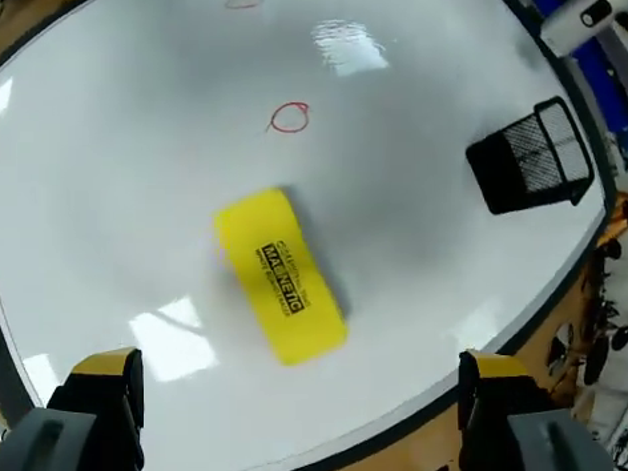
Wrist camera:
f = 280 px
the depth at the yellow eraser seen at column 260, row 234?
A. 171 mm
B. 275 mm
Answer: A. 171 mm
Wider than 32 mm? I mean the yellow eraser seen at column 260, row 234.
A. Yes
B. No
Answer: A. Yes
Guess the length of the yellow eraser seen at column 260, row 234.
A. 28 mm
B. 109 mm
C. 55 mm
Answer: B. 109 mm
